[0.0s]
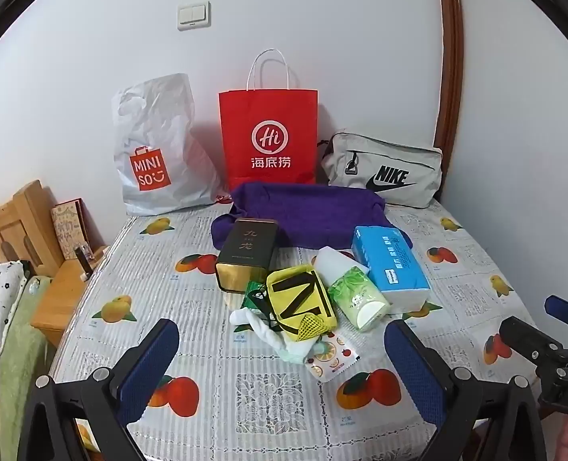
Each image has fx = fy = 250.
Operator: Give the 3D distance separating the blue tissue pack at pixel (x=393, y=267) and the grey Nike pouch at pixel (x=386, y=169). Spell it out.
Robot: thirty-five centimetres
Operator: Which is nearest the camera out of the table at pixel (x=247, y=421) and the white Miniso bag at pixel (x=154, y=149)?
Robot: the table
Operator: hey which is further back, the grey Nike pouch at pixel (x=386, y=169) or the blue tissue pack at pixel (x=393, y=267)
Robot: the grey Nike pouch
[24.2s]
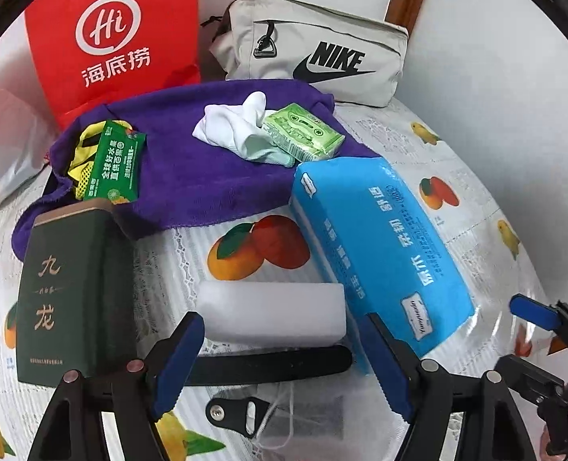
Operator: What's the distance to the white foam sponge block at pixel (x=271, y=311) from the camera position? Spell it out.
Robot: eleven centimetres
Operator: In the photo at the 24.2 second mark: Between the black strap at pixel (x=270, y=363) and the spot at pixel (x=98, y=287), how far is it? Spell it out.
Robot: twelve centimetres
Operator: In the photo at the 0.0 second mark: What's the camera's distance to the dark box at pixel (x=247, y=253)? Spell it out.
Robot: thirty-five centimetres
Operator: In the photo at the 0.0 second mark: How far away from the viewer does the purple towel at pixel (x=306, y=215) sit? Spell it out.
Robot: fifty-five centimetres
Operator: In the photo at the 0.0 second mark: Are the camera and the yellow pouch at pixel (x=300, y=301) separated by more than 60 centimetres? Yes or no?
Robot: no
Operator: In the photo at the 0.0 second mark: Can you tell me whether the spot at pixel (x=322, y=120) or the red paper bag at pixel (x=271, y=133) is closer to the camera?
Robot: the red paper bag at pixel (x=271, y=133)
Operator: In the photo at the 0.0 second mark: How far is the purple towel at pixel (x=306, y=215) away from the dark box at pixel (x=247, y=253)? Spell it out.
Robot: twenty-four centimetres
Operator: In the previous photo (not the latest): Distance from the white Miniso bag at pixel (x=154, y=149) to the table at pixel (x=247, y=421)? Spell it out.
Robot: fifty centimetres
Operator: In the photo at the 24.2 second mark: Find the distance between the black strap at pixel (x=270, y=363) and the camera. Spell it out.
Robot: fourteen centimetres
